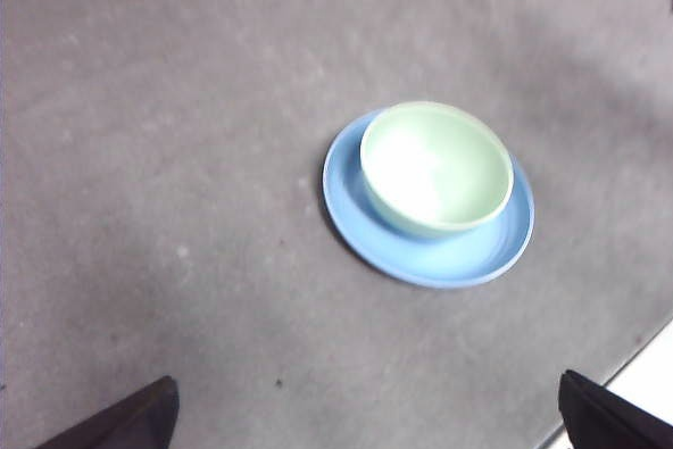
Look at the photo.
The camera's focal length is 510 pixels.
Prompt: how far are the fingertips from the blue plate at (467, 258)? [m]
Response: ~0.356 metres

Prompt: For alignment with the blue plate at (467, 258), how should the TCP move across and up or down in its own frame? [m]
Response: right: 0.086 metres, then down: 0.088 metres

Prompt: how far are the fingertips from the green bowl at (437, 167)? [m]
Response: ~0.414 metres

